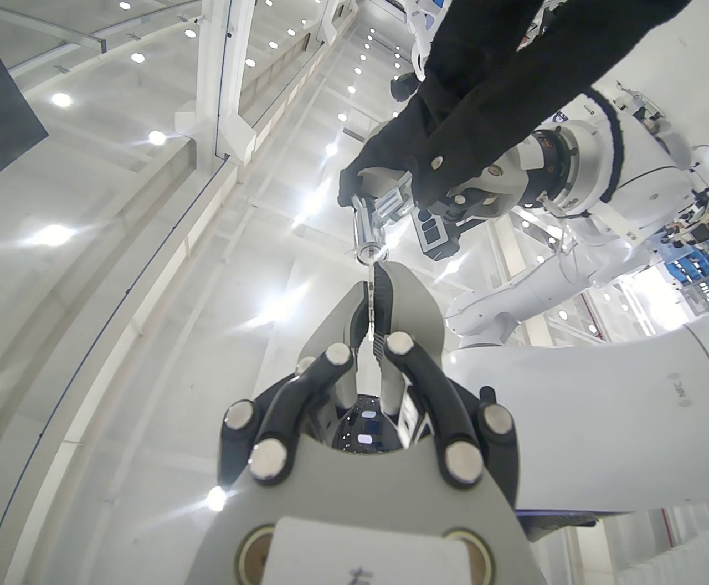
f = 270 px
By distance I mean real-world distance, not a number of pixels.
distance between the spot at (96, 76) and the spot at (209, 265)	269 cm.
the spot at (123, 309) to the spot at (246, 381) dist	125 cm.
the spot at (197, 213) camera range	295 cm.
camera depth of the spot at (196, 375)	243 cm.
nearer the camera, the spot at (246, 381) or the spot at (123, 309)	The spot at (123, 309).
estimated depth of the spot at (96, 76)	277 cm.
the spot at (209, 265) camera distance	303 cm.
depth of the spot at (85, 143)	249 cm.
